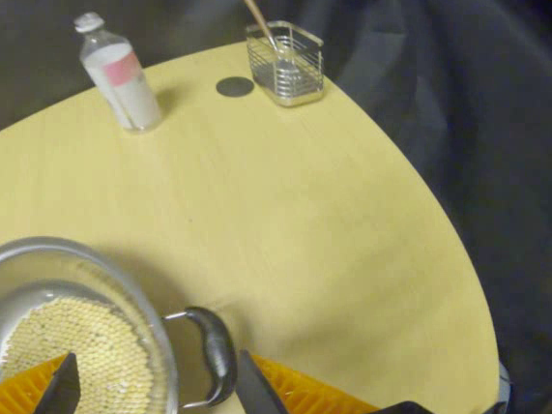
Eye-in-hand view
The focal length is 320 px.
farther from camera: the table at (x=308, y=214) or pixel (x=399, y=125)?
pixel (x=399, y=125)
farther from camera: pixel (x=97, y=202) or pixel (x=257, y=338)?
pixel (x=97, y=202)
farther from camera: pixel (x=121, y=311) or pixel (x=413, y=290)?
pixel (x=413, y=290)
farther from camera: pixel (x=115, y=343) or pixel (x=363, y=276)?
pixel (x=363, y=276)
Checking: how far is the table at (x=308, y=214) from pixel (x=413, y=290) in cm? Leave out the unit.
14.2
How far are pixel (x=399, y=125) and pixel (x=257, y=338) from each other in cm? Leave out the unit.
79.1
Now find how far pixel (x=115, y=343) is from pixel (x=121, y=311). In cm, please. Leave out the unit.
3.8
